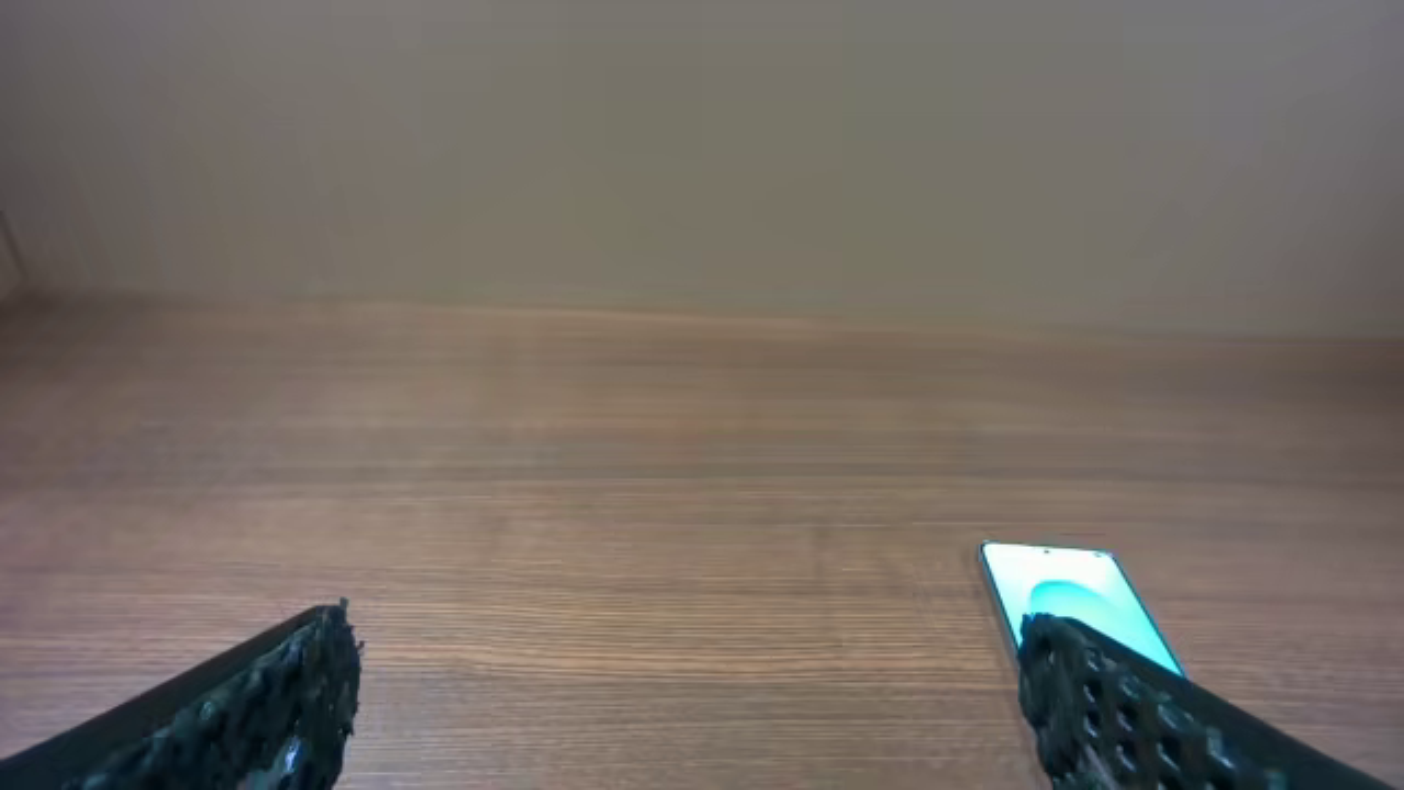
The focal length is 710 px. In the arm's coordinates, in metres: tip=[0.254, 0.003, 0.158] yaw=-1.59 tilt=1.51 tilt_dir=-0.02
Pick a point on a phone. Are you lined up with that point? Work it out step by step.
Phone: pixel (1056, 580)
Going straight down, the gripper lands: below the image
Error right in the image: about 0.183 m
Error up in the image: about 0.196 m
Image right, in the arm's axes = (cos(yaw), sin(yaw)) = (cos(-1.59), sin(-1.59)) = (-0.019, -1.000)
Image up, in the arm's axes = (-sin(yaw), cos(yaw)) = (1.000, -0.019)
Move = error right * image right + error up * image up = 0.183 * (-0.019, -1.000) + 0.196 * (1.000, -0.019) = (0.193, -0.187) m
New position = tip + move = (0.254, 0.003) + (0.193, -0.187) = (0.447, -0.184) m
Distance to move = sqrt(0.193^2 + (-0.187)^2) = 0.269 m
Lined up (within 0.02 m)? 0.269 >= 0.02, so no
